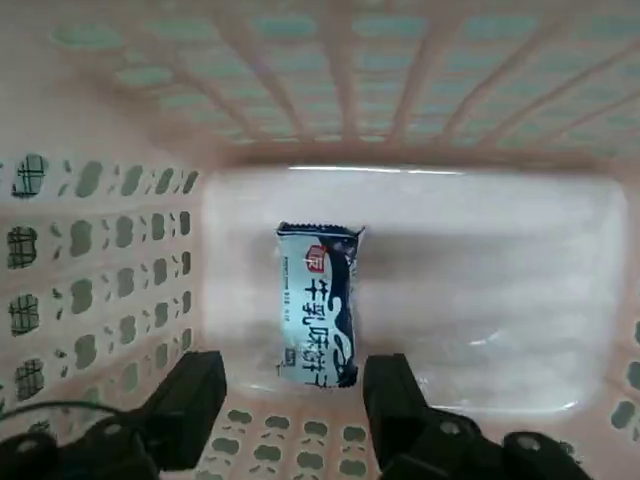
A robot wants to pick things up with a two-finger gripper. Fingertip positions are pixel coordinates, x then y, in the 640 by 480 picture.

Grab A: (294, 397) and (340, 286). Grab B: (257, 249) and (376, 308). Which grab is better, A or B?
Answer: B

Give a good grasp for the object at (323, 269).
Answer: [[267, 298], [373, 302]]

